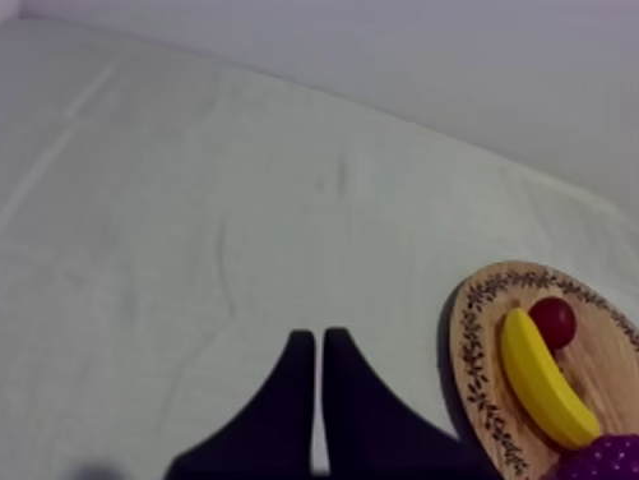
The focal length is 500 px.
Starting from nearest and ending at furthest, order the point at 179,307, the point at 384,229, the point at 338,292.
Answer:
the point at 179,307 → the point at 338,292 → the point at 384,229

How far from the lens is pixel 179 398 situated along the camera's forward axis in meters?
0.292

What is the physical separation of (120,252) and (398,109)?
0.462m

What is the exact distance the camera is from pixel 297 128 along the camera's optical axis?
57.0 cm

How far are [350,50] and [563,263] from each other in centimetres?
39.2

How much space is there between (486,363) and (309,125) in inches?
13.86

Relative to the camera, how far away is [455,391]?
0.351 meters

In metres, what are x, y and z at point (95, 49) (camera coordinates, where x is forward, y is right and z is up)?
(0.588, -0.306, 0.261)

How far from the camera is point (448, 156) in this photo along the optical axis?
642 millimetres

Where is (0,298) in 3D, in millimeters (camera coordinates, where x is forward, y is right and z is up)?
(299, -228, -41)

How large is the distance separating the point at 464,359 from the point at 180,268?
0.228 metres

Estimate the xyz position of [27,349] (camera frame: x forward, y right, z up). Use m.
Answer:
(0.281, -0.194, -0.072)

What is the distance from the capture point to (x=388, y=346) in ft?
1.210

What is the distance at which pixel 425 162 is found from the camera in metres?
0.604

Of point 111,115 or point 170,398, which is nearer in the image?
point 170,398

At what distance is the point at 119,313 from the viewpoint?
1.058ft

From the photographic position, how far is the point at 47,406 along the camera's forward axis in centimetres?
25.8

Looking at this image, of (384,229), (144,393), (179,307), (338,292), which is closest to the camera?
(144,393)

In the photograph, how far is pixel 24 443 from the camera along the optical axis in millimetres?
236

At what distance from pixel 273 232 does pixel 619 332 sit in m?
0.376

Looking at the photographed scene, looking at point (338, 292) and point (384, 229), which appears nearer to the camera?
point (338, 292)

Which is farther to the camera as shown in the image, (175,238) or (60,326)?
(175,238)

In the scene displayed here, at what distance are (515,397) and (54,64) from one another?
629mm
